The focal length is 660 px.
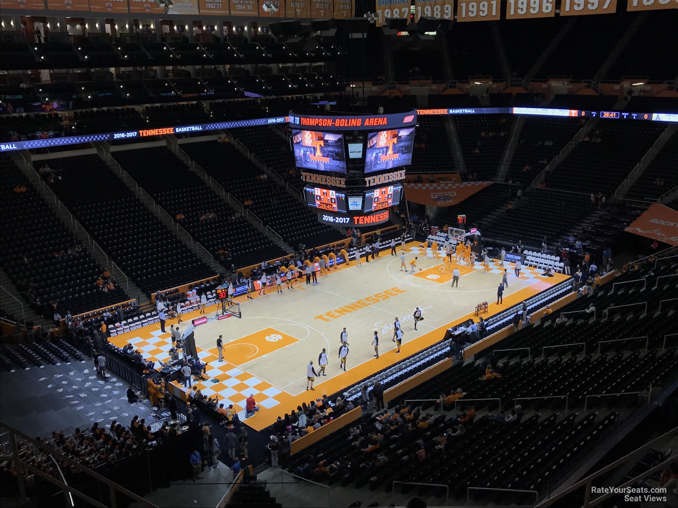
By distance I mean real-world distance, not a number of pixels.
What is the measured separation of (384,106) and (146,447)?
36.6 meters

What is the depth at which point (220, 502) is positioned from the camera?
48.6 ft

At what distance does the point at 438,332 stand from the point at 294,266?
1042cm

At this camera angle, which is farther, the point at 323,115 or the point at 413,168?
the point at 413,168

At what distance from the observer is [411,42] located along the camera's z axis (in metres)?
52.6

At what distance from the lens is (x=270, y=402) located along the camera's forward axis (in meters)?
21.6

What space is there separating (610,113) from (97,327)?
31.9m

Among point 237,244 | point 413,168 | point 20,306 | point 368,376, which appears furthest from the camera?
point 413,168

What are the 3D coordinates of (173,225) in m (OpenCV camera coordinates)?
(-9.03, -1.56, 36.12)

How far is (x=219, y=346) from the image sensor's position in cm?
2442

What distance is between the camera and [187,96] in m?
41.5

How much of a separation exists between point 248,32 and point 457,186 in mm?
19010

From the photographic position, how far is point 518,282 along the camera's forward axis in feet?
109

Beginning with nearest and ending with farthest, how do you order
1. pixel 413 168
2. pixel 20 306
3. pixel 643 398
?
pixel 643 398, pixel 20 306, pixel 413 168

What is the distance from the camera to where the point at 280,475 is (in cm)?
1691

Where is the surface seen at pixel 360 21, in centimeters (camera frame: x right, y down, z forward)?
(67, -733, 2089)

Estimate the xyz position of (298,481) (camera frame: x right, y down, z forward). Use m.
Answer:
(-0.95, 5.28, 15.39)

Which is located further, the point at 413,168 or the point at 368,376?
the point at 413,168

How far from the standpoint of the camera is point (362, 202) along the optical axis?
25.3 meters

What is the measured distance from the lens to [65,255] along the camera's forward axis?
30.6 m

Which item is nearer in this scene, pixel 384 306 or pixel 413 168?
pixel 384 306

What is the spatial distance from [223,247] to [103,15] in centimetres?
1559

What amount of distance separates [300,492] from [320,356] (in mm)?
8147
